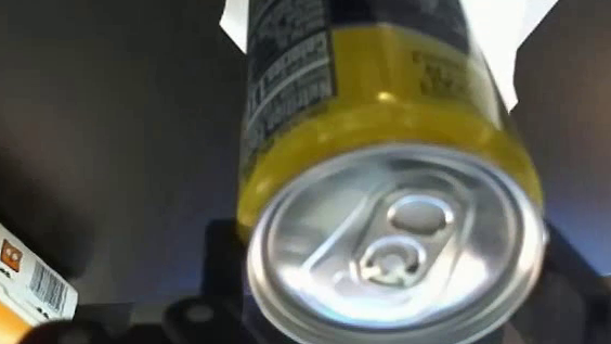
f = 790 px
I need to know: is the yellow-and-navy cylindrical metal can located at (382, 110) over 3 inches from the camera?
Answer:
yep
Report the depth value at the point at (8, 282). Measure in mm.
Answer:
The point at (8, 282) has a depth from the camera of 467 millimeters.
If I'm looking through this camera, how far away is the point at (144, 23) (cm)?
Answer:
The camera sees the point at (144, 23) at a depth of 40.5 centimeters.
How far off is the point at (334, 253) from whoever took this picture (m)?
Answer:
From the viewpoint of this photo, the point at (334, 253) is 0.150 meters away.
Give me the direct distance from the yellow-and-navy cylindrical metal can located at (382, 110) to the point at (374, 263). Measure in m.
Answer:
The segment joining the yellow-and-navy cylindrical metal can located at (382, 110) and the point at (374, 263) has a length of 0.031 meters.
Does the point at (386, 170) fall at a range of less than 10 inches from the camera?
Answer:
yep
